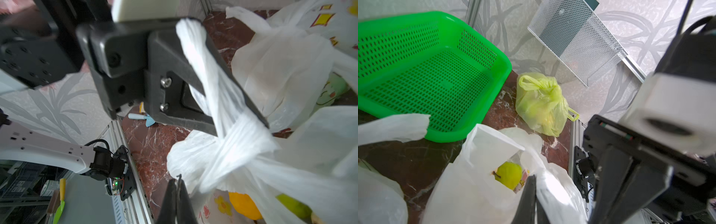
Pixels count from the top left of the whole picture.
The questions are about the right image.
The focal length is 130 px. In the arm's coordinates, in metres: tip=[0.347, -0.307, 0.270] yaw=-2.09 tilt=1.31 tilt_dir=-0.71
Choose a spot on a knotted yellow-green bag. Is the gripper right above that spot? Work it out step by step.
Knotted yellow-green bag: at (540, 104)
Where the gripper would land: (461, 220)
Offset right in the image ≈ 0.131 m
Offset up in the image ≈ 0.306 m
Image right, in the arm's axes = (cos(yaw), sin(yaw)) = (cos(-2.09), sin(-2.09)) = (-0.496, -0.868)
Image up, in the arm's axes = (-sin(yaw), cos(yaw)) = (0.868, -0.496)
Move = offset right × image right + offset up × image up = 0.131 × (-0.496, -0.868) + 0.306 × (0.868, -0.496) = (0.201, -0.265) m
New position = tip + move = (0.347, -0.307) + (0.201, -0.265) = (0.548, -0.572) m
Length of the move = √(0.201² + (-0.265)²) = 0.333 m
Lined up (within 0.02 m)? 0.333 ≥ 0.02, so no
